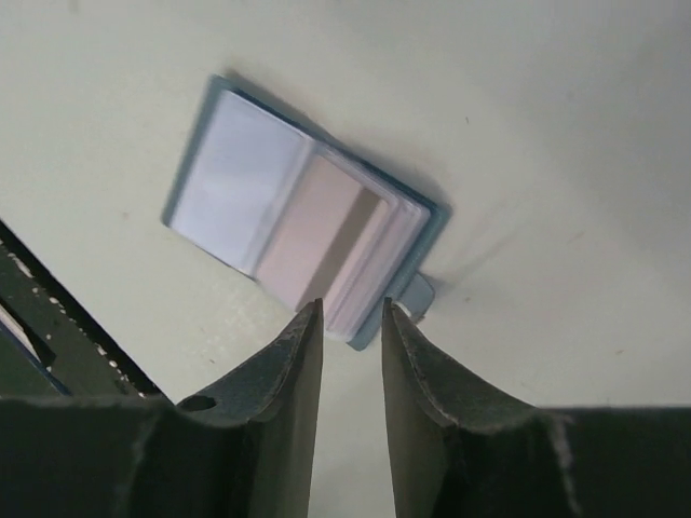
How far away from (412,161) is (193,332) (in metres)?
0.194

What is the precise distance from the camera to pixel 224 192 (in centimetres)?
28.2

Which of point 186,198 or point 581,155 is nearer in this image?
point 581,155

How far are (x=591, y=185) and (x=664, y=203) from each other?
0.036 m

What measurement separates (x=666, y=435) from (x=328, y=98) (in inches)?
10.06

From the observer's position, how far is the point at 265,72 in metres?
0.270

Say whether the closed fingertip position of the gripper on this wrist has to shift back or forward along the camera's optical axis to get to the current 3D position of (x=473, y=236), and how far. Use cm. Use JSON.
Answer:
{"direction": "forward", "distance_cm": 10.9}

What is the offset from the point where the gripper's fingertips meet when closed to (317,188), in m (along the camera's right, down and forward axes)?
(-0.017, -0.056, 0.112)

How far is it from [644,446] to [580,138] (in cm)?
23.5

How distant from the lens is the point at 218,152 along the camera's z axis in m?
0.276

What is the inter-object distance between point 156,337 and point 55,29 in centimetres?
21.5

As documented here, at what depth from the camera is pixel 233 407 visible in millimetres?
70

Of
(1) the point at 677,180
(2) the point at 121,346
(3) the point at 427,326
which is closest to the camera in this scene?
(1) the point at 677,180

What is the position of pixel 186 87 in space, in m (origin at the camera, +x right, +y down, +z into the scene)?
(-0.098, -0.105, 0.286)

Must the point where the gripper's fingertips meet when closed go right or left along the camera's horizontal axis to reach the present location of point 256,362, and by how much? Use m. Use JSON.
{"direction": "left", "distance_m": 0.020}

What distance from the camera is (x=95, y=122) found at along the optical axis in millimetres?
311

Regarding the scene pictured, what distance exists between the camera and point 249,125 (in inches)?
10.50

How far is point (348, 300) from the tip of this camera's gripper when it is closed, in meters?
0.116

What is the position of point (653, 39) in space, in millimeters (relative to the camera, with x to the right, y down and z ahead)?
(144, -103, 212)

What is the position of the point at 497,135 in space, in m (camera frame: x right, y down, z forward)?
(0.080, -0.065, 0.242)

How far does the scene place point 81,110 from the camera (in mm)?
312

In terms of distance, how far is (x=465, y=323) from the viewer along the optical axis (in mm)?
272

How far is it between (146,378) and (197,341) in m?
0.060

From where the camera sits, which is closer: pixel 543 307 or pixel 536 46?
pixel 536 46

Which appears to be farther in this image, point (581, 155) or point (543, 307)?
point (543, 307)

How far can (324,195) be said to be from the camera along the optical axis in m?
0.259

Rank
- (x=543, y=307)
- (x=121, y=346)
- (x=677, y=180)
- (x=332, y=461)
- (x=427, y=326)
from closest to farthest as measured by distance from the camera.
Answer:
(x=677, y=180) → (x=543, y=307) → (x=427, y=326) → (x=332, y=461) → (x=121, y=346)
